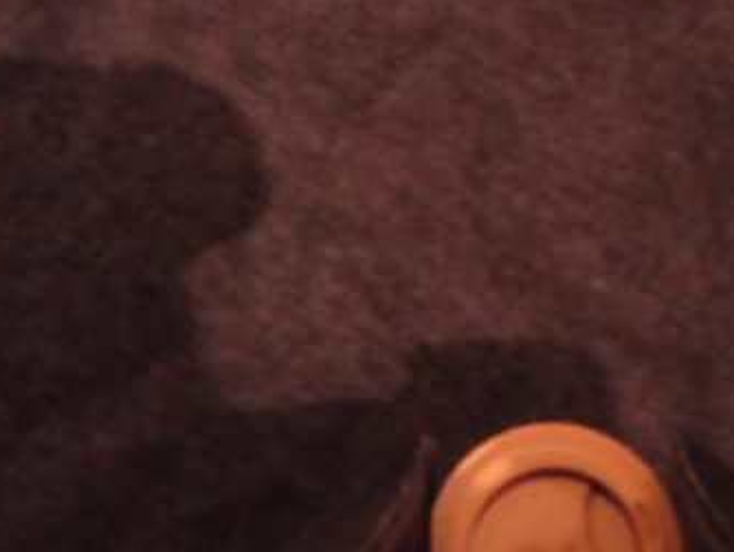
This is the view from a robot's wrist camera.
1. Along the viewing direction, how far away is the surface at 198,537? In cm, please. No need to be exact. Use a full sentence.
In this image, the depth of the surface at 198,537 is roughly 14 cm.
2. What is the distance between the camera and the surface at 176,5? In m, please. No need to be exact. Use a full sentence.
The distance between the lens and the surface at 176,5 is 0.18 m.
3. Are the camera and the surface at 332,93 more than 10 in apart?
nope
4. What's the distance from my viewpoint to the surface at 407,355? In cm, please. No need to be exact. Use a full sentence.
In this image, the depth of the surface at 407,355 is roughly 15 cm.
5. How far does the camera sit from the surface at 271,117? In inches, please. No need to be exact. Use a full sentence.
The z-distance from the camera to the surface at 271,117 is 7 in.
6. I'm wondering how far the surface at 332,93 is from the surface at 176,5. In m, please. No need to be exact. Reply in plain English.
Straight-line distance, the surface at 176,5 to the surface at 332,93: 0.03 m.
